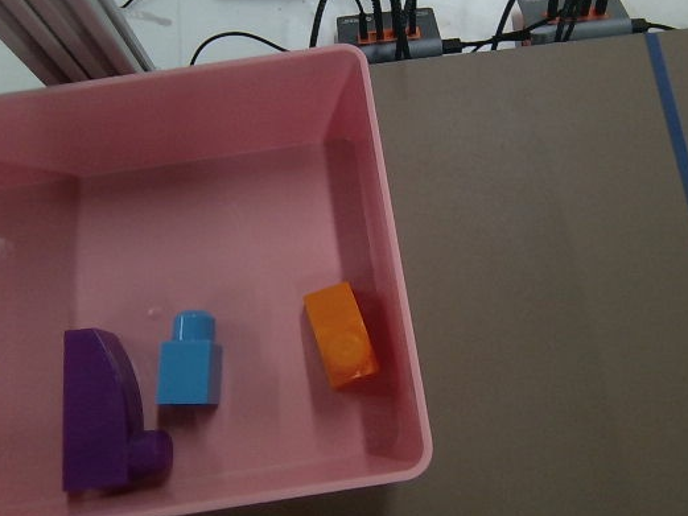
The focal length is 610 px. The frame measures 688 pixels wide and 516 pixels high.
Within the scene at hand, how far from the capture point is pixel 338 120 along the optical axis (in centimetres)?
42.3

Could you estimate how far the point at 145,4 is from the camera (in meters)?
0.620

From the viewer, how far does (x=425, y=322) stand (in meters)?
0.409

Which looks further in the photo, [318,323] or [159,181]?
[159,181]

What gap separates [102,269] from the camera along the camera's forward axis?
429mm

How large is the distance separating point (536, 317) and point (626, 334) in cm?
6.0

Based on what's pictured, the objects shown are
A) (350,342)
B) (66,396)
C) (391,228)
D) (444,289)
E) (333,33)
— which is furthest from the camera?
(333,33)

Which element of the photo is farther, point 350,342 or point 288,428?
point 288,428

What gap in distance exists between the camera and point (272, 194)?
1.436 ft

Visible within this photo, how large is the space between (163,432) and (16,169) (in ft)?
0.687

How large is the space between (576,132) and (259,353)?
0.276m

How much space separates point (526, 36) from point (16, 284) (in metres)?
0.465

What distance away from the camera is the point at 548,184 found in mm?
431

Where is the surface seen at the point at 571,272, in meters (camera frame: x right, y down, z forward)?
(0.155, 0.010, 0.413)

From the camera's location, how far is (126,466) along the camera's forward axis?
363 millimetres

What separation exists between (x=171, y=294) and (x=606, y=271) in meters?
0.298

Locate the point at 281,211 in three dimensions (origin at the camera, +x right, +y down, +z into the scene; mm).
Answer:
(-44, -33, 433)

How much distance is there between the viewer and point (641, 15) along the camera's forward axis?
58.4 cm

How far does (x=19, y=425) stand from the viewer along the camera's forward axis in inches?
15.87

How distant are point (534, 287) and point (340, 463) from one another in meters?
0.173

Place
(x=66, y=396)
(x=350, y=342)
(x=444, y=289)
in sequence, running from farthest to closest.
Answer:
(x=444, y=289) → (x=66, y=396) → (x=350, y=342)

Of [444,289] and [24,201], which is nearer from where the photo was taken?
[444,289]

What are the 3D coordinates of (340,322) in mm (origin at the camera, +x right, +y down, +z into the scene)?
(-2, 39, 374)
